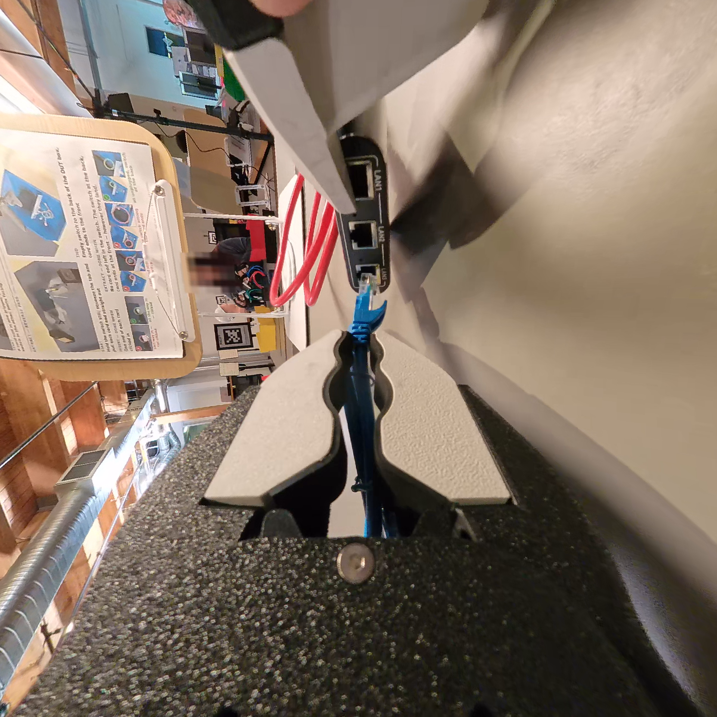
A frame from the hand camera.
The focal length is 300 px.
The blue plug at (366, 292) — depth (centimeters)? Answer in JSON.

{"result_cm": 14.1}

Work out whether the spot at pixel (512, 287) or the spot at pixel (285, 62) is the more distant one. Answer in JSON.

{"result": "spot at pixel (512, 287)"}

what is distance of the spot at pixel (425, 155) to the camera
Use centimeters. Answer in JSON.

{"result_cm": 14.5}

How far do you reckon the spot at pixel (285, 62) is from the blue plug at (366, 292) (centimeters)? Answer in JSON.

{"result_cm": 8.5}

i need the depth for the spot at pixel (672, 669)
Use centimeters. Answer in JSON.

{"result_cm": 7.6}

